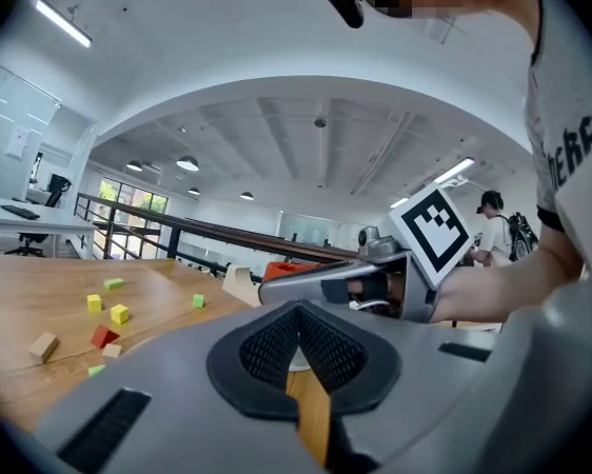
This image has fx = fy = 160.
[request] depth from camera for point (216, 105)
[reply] Depth: 2432 mm.
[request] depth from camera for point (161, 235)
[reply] Depth: 5188 mm.
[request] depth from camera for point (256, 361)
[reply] Depth: 68 mm.
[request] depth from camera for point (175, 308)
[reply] Depth: 370 mm.
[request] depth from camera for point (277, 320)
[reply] Depth: 87 mm.
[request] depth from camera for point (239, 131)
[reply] Depth: 3245 mm.
